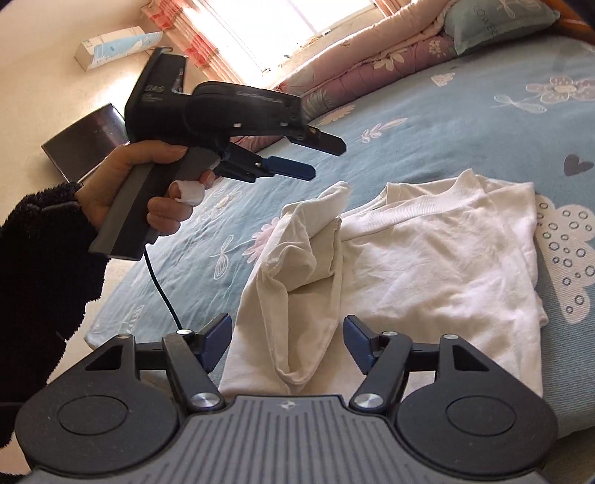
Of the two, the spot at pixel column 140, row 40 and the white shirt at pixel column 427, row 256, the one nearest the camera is the white shirt at pixel column 427, row 256.
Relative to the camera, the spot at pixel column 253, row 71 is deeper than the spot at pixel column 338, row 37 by 21.5 inches.
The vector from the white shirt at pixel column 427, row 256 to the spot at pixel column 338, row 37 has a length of 101.7 inches.
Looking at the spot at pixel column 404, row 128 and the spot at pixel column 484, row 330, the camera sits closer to the spot at pixel column 484, row 330.
